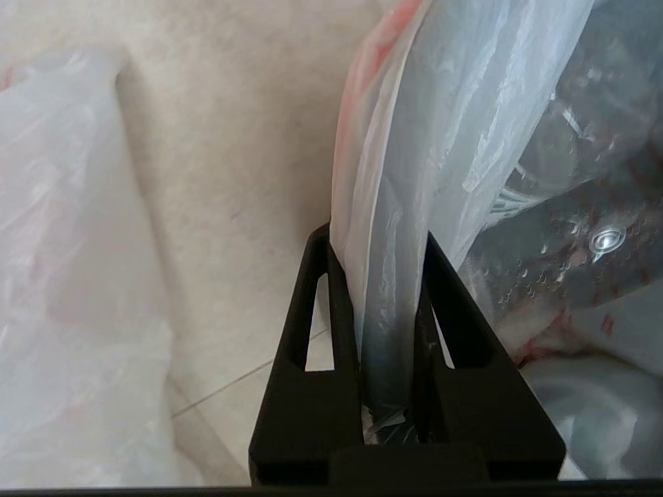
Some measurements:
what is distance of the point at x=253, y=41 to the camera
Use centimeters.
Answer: 37.6 cm.
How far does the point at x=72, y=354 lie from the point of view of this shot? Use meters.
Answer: 0.306 m.
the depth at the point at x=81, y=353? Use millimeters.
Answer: 312 mm.
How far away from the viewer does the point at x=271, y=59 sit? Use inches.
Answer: 15.0 in.
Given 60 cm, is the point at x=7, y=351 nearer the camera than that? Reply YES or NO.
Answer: YES.
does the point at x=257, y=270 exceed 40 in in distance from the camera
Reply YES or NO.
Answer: NO.
